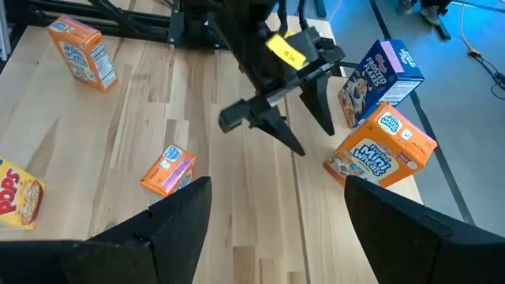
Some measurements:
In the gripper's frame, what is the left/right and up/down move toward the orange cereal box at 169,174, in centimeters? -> left 13.1 centimeters, down 10.5 centimeters
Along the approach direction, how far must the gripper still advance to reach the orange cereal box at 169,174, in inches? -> 8.3 inches
